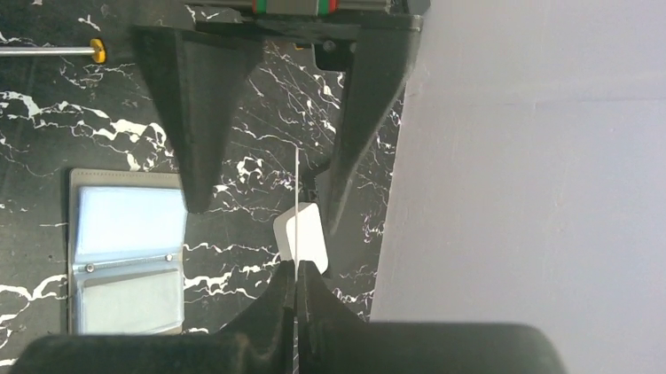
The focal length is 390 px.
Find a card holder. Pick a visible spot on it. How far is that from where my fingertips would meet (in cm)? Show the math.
Where the fingertips would meet: at (297, 266), depth ≈ 14.9 cm
Card holder: at (128, 253), depth ≈ 32.8 cm
Ahead = object depth - fingertip depth = 32.8 - 14.9 = 17.9 cm
Right of the fingertips ≈ -14.7 cm
Down from the fingertips ≈ 1.2 cm
Distance = √(ahead² + right² + down²) = √(17.9² + (-14.7)² + 1.2²) = 23.2 cm
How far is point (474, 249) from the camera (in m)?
0.642
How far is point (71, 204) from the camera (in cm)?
29.2
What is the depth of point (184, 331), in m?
0.381
